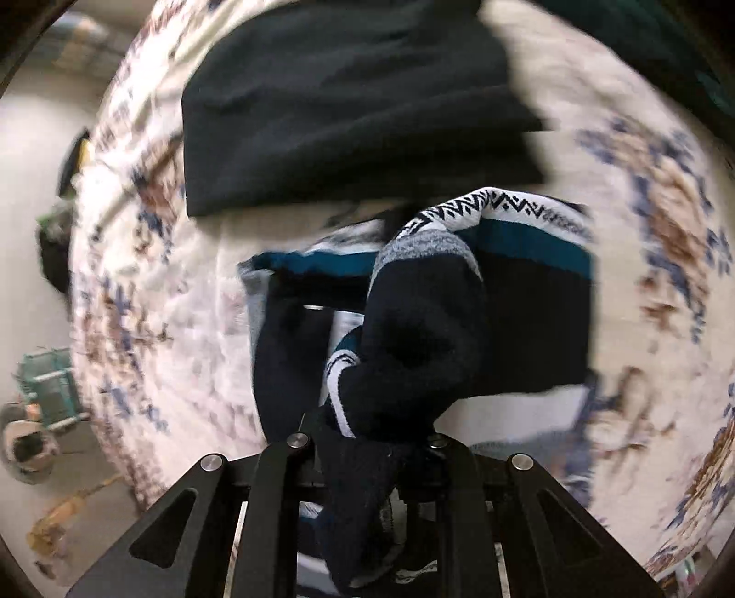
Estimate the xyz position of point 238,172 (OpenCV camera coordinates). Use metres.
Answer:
(-0.112, -0.114, 0.201)

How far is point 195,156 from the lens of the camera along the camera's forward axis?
216 mm

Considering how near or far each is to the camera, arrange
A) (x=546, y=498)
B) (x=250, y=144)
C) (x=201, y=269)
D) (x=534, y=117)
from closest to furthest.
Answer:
(x=546, y=498) → (x=534, y=117) → (x=250, y=144) → (x=201, y=269)

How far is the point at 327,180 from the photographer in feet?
0.630

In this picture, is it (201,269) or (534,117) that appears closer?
(534,117)

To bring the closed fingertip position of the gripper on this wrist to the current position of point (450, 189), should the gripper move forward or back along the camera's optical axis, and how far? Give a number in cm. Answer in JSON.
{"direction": "forward", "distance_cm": 5.4}

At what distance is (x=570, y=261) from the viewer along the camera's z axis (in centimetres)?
14.4

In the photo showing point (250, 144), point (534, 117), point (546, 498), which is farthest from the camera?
point (250, 144)

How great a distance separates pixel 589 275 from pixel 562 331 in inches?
1.84

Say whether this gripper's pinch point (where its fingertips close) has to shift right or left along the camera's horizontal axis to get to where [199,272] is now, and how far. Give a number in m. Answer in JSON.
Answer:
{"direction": "left", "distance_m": 0.193}

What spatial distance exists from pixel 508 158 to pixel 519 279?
0.320 ft

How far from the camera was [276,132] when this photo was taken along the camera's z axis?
183mm

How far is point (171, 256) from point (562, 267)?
1.330 feet

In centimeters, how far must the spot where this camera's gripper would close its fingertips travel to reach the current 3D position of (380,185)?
13.8

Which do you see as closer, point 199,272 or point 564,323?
point 564,323

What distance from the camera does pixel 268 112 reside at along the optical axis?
0.186 metres

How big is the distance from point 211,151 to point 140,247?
223 millimetres

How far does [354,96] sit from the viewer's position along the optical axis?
162 millimetres

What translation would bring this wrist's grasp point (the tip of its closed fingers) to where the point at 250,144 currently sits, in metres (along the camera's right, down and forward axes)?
(-0.102, -0.174, 0.064)

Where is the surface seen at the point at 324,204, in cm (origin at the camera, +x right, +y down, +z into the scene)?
(-3.6, -8.2, 21.8)

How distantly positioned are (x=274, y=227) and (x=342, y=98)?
5.08 inches

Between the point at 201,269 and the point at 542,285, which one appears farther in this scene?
the point at 201,269

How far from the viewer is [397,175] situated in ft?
0.598

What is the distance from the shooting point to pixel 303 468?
66mm

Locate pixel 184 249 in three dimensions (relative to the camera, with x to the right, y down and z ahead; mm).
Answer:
(-222, -66, 276)

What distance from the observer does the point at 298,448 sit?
0.229 ft

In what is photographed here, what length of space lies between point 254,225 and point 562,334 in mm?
277
